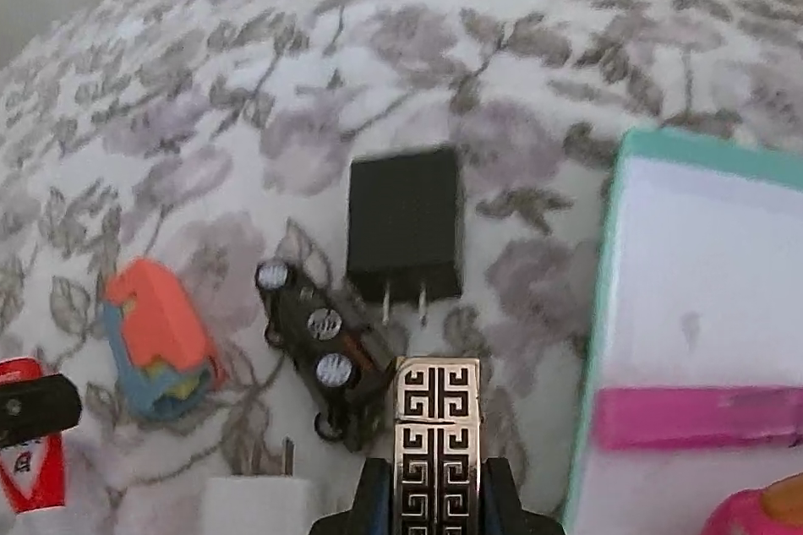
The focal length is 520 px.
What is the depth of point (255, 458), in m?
0.176
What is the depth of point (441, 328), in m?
0.187
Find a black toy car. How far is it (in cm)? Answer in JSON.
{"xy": [337, 353], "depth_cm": 15.5}
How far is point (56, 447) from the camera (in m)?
0.148
